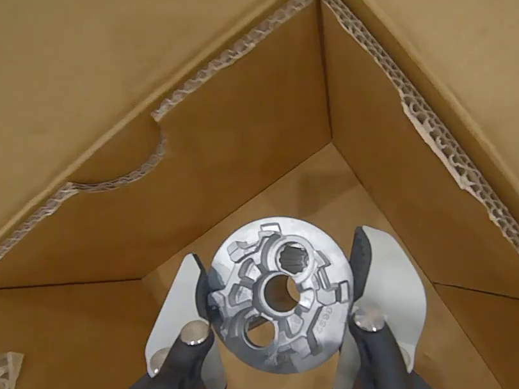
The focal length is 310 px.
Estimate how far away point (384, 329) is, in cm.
8.3
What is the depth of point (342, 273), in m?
0.117
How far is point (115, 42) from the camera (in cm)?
10.8
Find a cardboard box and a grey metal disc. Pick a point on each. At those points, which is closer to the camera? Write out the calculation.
Cardboard box: at (466, 93), depth ≈ 9.6 cm
Grey metal disc: at (310, 327), depth ≈ 11.7 cm
Comparison: 9.6 < 11.7
Closer to the camera: cardboard box
